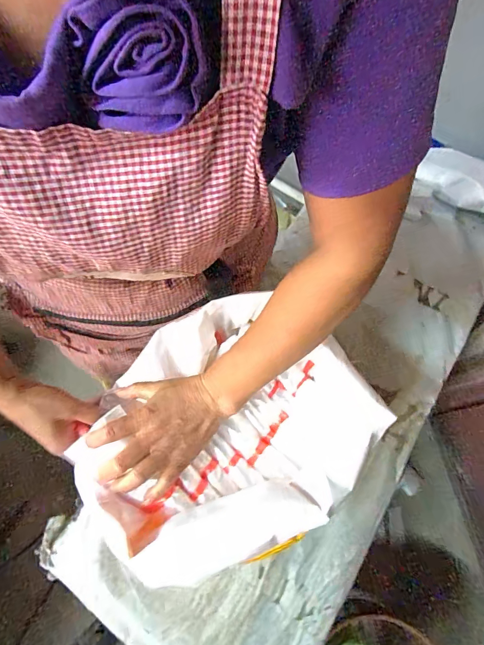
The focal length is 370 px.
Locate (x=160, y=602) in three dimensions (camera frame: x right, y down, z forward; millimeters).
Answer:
(-114, 391, 511)

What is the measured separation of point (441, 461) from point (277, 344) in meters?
1.002

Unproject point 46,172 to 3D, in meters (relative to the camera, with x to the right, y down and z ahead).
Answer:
(-0.103, -0.079, 0.193)

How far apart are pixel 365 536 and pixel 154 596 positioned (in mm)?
312

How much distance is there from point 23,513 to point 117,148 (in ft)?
3.899

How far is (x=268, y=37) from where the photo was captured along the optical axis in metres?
0.161

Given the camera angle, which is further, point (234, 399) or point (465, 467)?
point (465, 467)

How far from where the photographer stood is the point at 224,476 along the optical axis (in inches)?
16.13

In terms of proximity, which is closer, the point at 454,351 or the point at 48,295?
the point at 48,295

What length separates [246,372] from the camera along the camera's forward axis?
1.188 feet

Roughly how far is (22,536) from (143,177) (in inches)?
46.47

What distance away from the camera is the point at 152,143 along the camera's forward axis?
19.5cm

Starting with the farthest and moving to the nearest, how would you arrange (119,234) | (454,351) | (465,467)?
1. (465,467)
2. (454,351)
3. (119,234)

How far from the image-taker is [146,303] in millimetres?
371

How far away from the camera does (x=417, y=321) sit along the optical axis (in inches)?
26.57

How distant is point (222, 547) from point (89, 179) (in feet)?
1.019

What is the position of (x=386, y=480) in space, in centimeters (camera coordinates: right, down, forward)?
(22.5, 24.7, 57.0)

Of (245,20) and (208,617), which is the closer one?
(245,20)

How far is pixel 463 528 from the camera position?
101.3 centimetres

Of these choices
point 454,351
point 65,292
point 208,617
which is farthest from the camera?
point 454,351

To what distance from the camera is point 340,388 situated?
0.408 metres

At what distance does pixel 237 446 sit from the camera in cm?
42.7

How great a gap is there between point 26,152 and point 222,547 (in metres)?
0.330
